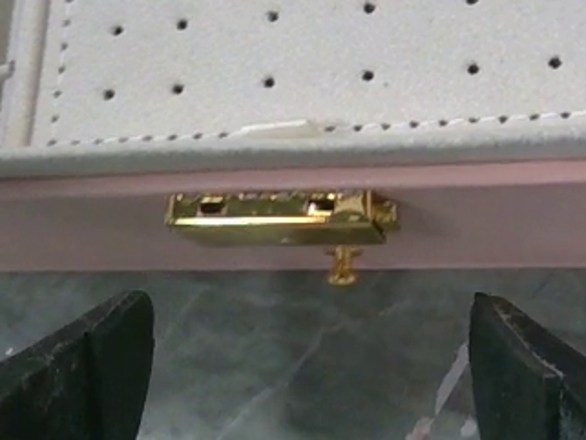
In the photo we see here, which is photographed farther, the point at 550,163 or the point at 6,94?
the point at 6,94

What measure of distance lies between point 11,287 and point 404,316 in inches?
4.23

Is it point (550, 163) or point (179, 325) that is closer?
point (550, 163)

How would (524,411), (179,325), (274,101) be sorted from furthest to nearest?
(179,325) → (274,101) → (524,411)

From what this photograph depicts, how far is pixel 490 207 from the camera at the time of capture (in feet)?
0.418

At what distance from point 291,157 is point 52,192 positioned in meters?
0.041

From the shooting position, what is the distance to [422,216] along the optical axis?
0.451 feet

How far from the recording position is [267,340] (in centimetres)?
19.7

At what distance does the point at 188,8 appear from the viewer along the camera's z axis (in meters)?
0.136

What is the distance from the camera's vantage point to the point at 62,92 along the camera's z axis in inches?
5.43

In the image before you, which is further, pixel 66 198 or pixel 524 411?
pixel 66 198

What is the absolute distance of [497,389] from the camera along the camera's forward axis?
122 millimetres

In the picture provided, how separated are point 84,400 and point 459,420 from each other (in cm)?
9.4

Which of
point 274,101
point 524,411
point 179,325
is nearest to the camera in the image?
point 524,411

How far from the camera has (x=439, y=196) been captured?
0.123 meters

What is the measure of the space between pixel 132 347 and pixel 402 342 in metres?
0.069

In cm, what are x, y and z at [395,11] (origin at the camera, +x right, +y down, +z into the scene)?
(1.6, -3.3, 12.6)

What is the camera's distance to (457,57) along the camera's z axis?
0.398ft

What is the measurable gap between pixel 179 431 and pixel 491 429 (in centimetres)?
9.4

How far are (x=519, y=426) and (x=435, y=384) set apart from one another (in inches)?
3.01

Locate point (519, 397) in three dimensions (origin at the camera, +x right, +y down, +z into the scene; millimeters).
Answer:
(31, 24, 107)

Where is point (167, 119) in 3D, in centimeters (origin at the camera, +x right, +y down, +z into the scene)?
(-2.1, -1.7, 13.2)

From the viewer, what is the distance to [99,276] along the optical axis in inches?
8.39
